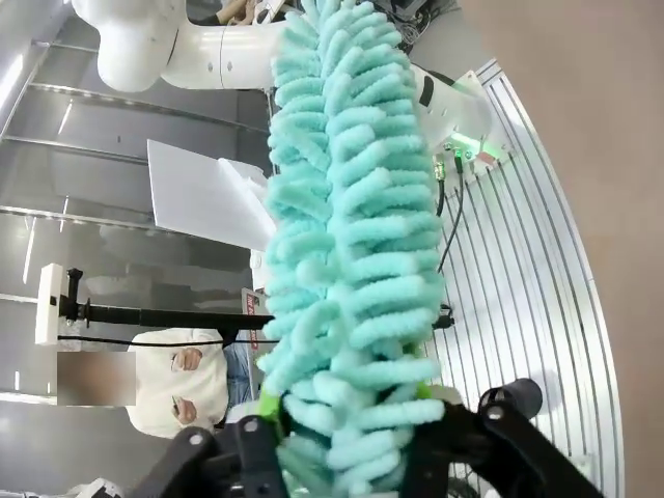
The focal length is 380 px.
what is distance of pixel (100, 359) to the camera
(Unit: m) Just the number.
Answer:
1.179
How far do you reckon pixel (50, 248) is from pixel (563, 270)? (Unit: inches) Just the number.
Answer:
118.6
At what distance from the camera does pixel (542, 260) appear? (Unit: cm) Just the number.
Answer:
59.7
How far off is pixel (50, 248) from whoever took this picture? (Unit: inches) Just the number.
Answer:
87.6
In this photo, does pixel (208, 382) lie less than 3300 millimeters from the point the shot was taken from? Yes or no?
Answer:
Yes.
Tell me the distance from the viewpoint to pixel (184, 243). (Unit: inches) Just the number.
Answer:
111.6
